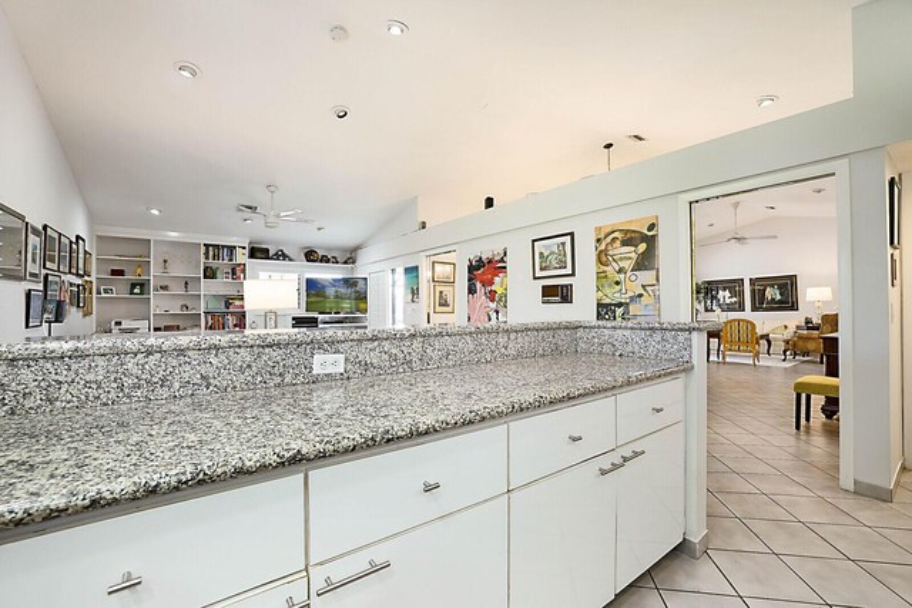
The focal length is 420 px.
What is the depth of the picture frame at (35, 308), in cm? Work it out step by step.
Edges: (34, 288), (33, 328)
Actual size ≈ 27.0 cm
Apparent size = √((34 - 33)² + (328 - 288)²) = 40 px
Depth = focal length × actual size / apparent size = 420 × 27.0 / 40 = 283.5 cm
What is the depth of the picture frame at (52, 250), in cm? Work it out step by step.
Edges: (51, 226), (52, 271)
Actual size ≈ 35.5 cm
Apparent size = √((52 - 51)² + (271 - 226)²) = 45 px
Depth = focal length × actual size / apparent size = 420 × 35.5 / 45 = 331.3 cm
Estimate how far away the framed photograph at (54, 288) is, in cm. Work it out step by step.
Edges: (53, 273), (53, 301)
Actual size ≈ 22.0 cm
Apparent size = 301 - 273 = 28 px
Depth = focal length × actual size / apparent size = 420 × 22.0 / 28 = 330.0 cm
